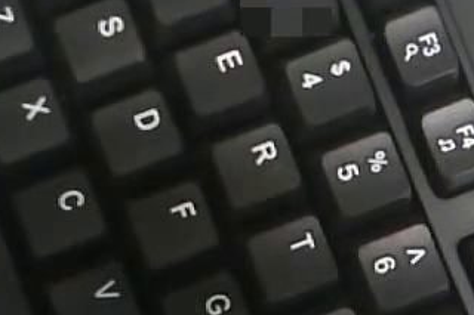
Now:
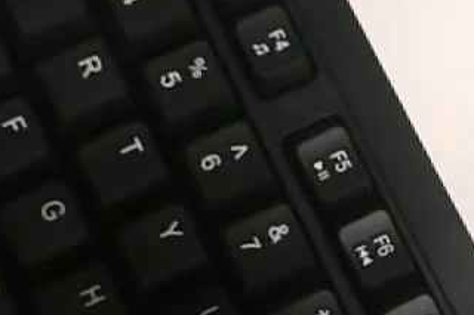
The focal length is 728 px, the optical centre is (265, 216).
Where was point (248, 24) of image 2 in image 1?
[435, 117]
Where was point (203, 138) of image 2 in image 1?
[378, 237]
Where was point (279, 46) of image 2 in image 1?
[466, 143]
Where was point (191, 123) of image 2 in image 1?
[365, 219]
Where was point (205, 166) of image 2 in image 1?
[378, 268]
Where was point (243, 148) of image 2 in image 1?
[420, 252]
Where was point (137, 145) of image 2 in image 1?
[307, 240]
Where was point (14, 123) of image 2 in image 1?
[180, 208]
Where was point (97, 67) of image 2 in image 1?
[270, 153]
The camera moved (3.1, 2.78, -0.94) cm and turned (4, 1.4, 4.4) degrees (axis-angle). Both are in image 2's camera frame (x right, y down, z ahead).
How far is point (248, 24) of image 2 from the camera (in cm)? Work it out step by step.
Match in image 1: (435, 117)
Lens distortion: small
With the camera's turn undone = (435, 117) rotated by (-4, -1.4, -4.4) degrees = (409, 157)
Shift in x = 409 - 248 = 161 px
Pixels from centre = 409 - 265 = 144 px
Depth = (focal length · move right - pixels from centre · move ahead) / shift = (728 · 3.1 - 144 · (-0.94)) / 161 = (2256.8 - (-135.36)) / 161 = 2392.16 / 161 = 14.9 cm
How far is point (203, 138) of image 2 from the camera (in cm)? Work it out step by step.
Match in image 1: (378, 237)
Lens distortion: small
With the camera's turn undone = (378, 237) rotated by (-4, -1.4, -4.4) degrees = (364, 280)
Shift in x = 364 - 203 = 161 px
Pixels from centre = 364 - 265 = 99 px
Depth = (focal length · move right - pixels from centre · move ahead) / shift = (728 · 3.1 - 99 · (-0.94)) / 161 = (2256.8 - (-93.06)) / 161 = 2349.86 / 161 = 14.6 cm
